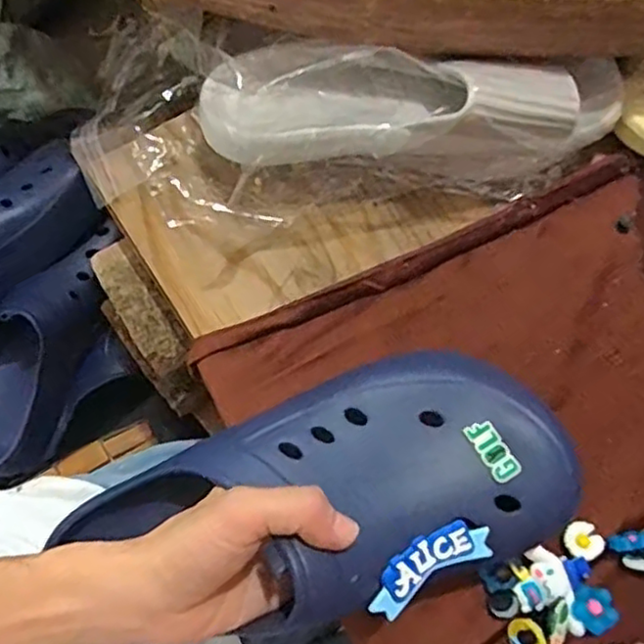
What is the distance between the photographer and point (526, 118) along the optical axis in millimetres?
395

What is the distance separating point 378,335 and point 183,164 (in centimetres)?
17.7

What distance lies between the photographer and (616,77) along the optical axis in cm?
42.2

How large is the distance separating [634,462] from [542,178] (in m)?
0.192

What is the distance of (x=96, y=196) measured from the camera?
1.482 feet

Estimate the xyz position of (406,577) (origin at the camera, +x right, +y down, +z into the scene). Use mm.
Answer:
(39, 117, 308)

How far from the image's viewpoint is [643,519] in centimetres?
39.4

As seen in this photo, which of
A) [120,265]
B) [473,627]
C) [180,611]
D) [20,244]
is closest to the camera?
[180,611]

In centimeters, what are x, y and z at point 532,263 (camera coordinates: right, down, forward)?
(13.8, -3.8, 44.2)

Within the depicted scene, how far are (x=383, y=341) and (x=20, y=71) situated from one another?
0.738 m

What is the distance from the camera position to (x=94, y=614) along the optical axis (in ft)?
0.962

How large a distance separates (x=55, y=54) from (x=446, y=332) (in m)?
0.794

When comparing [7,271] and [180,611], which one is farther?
[7,271]

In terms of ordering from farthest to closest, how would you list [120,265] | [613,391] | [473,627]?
[120,265]
[613,391]
[473,627]

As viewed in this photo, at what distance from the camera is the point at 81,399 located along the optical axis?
666 millimetres

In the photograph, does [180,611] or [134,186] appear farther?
[134,186]

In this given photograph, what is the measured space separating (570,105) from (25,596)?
0.388m

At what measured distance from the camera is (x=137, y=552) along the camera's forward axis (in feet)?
0.959

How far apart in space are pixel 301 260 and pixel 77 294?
291 millimetres

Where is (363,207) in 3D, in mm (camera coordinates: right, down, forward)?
(28, -76, 447)

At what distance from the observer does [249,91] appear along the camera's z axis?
1.429 feet

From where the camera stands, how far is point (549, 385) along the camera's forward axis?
41.8cm

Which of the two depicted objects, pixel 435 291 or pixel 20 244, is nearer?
pixel 435 291
